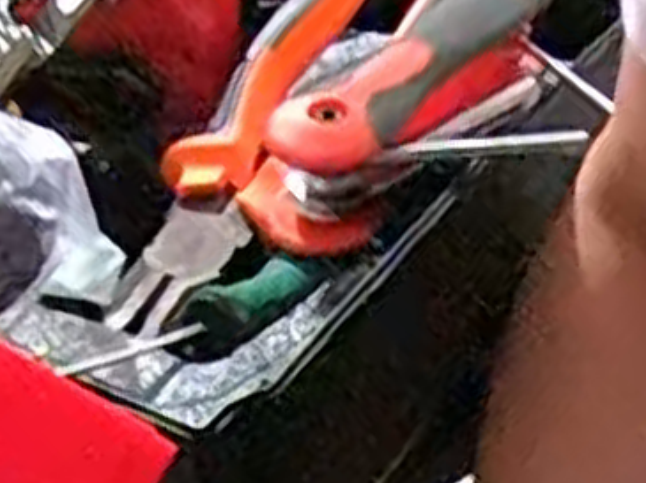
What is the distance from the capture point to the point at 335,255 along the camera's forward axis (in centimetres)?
36.5

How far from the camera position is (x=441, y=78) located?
15.01 inches

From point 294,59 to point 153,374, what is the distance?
0.501 ft

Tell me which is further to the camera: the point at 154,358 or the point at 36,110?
the point at 36,110

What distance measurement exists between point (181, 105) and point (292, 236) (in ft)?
0.29

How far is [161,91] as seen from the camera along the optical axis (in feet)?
1.43

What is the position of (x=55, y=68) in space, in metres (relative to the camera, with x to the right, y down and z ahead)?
(-0.080, -0.052, 0.408)

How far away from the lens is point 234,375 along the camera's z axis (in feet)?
1.07

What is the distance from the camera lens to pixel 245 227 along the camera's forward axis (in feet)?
1.29

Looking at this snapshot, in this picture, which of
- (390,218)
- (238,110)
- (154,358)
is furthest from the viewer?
(238,110)

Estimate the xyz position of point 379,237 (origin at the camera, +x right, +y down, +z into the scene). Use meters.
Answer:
(0.015, -0.001, 0.369)

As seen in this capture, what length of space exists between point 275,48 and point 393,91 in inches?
3.20

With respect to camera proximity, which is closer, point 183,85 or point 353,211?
point 353,211

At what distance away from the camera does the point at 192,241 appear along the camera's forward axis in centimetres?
39.1

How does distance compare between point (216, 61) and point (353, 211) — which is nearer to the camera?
point (353, 211)

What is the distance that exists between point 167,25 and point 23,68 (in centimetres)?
5.3

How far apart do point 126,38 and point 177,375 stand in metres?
0.14

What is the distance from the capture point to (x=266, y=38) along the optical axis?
17.35 inches

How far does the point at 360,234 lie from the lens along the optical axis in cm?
36.9

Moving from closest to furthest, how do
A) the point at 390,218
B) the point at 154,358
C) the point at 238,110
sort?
1. the point at 154,358
2. the point at 390,218
3. the point at 238,110

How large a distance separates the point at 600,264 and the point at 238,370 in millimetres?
116

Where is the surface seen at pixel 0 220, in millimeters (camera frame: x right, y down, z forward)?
(-69, -5, 292)

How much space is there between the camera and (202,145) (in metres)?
0.41
